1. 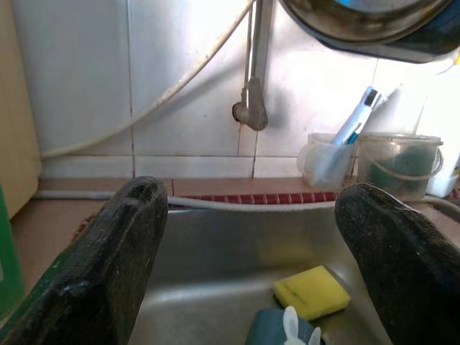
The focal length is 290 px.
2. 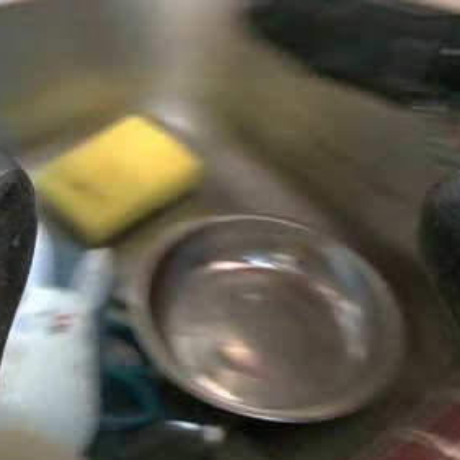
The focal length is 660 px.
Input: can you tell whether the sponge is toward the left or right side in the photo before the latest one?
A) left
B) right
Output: B)
